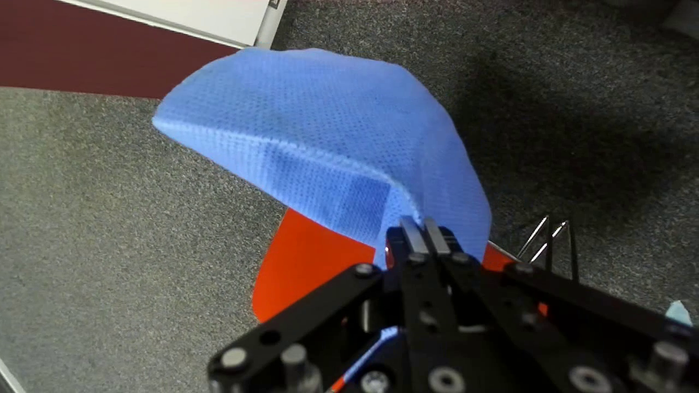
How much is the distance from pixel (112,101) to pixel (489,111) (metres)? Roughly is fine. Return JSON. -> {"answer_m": 1.54}
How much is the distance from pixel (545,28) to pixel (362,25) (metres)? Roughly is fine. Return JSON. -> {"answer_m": 0.47}
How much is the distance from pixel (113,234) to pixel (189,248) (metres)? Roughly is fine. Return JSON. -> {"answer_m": 0.50}
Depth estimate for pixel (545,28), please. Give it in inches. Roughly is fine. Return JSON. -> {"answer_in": 34}
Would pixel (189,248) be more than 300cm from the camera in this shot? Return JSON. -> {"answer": false}
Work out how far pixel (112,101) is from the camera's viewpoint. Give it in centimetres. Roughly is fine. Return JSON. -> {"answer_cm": 162}
